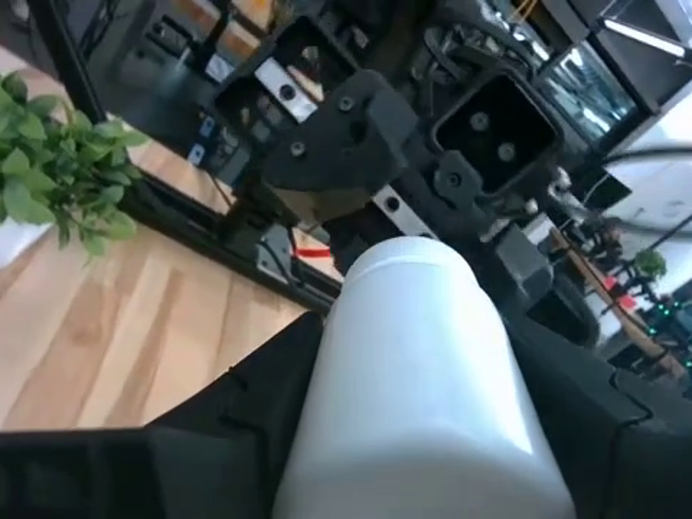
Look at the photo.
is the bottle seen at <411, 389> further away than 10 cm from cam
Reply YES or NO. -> NO
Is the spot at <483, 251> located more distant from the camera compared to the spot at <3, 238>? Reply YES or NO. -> NO
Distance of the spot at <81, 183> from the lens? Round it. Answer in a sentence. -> It's 36 cm away.
